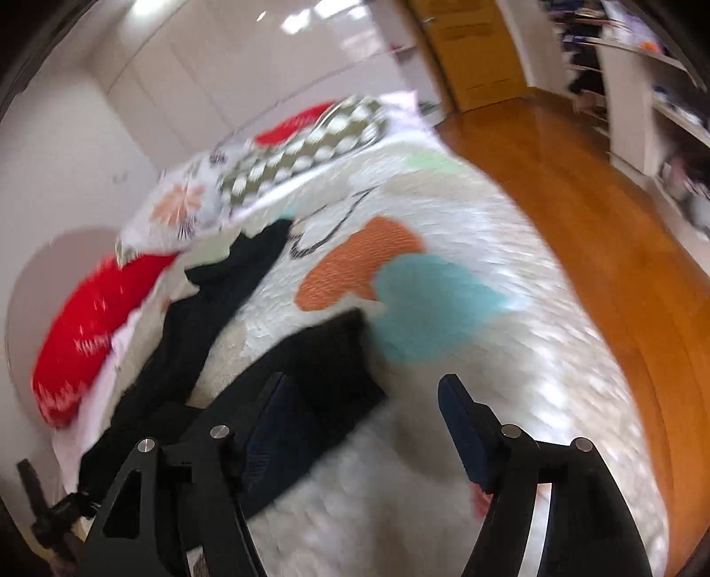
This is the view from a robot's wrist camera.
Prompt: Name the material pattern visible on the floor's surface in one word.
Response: woodgrain

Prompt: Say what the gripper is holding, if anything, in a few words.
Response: nothing; its jaws are open

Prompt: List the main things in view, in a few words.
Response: bed, pillows, black garment, door, shelves, gripper

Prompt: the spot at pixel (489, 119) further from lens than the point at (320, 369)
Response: Yep

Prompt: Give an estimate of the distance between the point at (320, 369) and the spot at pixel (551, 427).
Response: Around 14.9 cm

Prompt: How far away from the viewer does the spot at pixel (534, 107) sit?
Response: Around 151.2 cm

